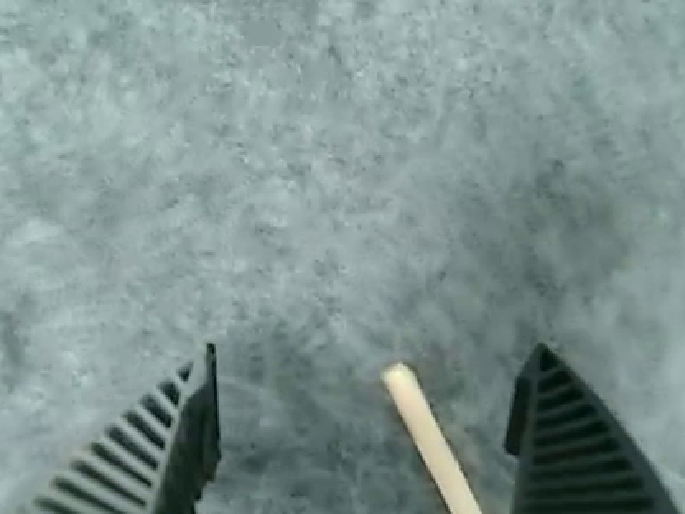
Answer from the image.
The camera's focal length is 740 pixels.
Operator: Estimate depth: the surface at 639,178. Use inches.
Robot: approx. 6.3 inches
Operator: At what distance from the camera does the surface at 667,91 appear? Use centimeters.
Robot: approx. 16.2 centimeters
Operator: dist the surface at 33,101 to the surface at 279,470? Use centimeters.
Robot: approx. 8.3 centimeters
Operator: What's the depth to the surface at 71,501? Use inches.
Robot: approx. 3.5 inches
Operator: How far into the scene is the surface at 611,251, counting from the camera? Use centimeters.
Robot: approx. 15.9 centimeters
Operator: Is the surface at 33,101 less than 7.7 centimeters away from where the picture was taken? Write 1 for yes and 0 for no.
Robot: 0
